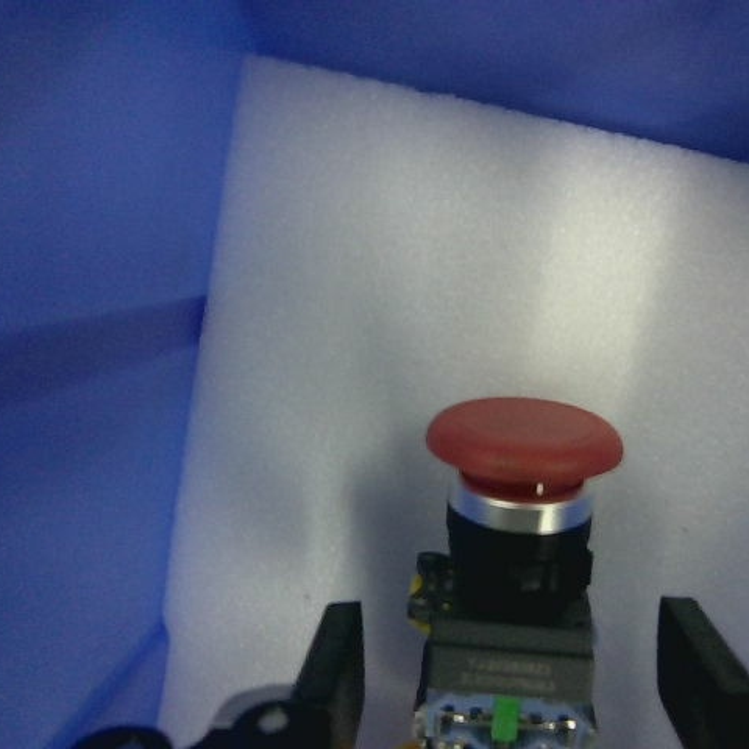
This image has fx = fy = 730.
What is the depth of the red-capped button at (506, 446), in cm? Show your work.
Real size ≈ 3.9 cm
Endpoints: (426, 437), (620, 459)
Size in the image = √((620 − 426)² + (459 − 437)²) = 195 px
Distance from the camera = focal length × real size ÷ size in the image = 730 × 3.9 ÷ 195 = 14.6 cm
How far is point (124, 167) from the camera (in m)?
0.118
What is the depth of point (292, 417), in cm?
16.9
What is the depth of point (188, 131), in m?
0.136
